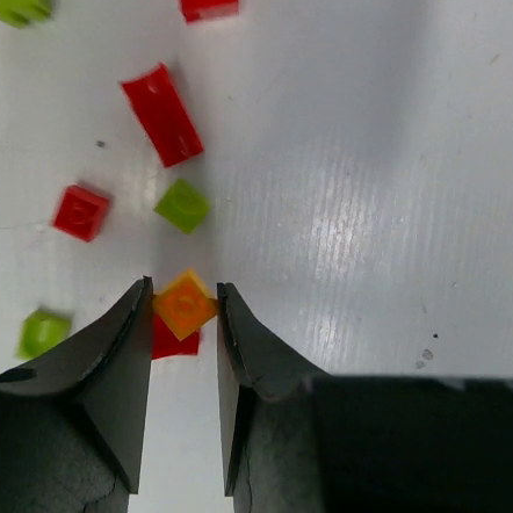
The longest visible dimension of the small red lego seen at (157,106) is 0.03 m.
